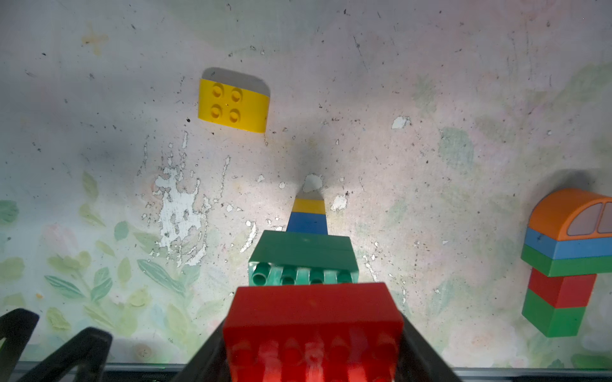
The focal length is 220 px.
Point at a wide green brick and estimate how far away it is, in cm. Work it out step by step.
Pixel: (292, 258)
Opposite edges: (250, 257), (354, 257)
Span in the image = 354 - 250 = 104 px
Actual span: about 5.7 cm
Depth = focal length * actual span / span in the image = 220 * 5.7 / 104 = 12.1 cm
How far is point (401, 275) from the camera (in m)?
0.258
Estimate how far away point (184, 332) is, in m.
0.289
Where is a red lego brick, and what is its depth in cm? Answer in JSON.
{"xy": [562, 295], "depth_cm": 22.4}
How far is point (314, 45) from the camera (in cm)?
19.6
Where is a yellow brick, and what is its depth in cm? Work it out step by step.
Pixel: (232, 106)
Opposite edges: (199, 98), (267, 115)
Span in the image = sqrt((267 - 199)^2 + (115 - 98)^2) = 70 px
Actual span: about 6.2 cm
Depth = focal length * actual span / span in the image = 220 * 6.2 / 70 = 19.5 cm
